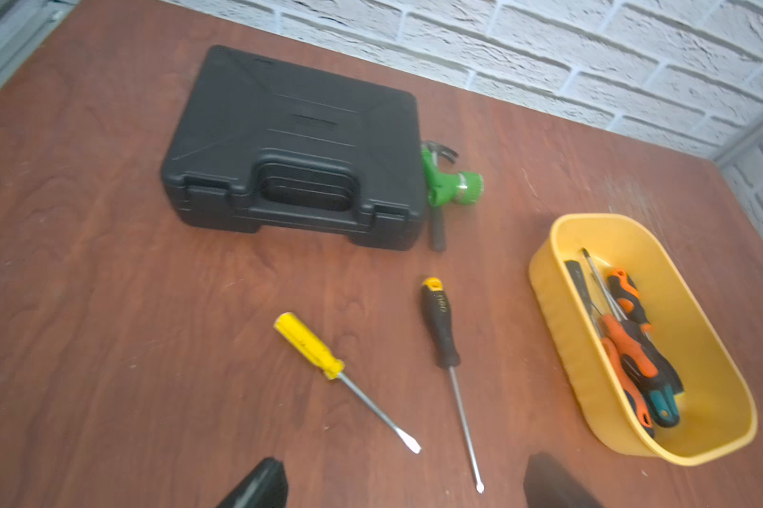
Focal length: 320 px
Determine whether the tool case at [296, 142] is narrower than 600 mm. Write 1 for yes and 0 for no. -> 1
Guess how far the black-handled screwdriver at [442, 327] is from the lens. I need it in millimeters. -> 311 mm or so.
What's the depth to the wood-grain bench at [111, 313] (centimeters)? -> Its depth is about 26.1 cm.
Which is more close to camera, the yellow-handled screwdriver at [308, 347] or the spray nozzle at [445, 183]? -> the yellow-handled screwdriver
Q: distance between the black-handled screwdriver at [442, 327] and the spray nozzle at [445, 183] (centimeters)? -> ~16.2 cm
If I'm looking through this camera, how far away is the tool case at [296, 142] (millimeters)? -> The depth is 308 mm.
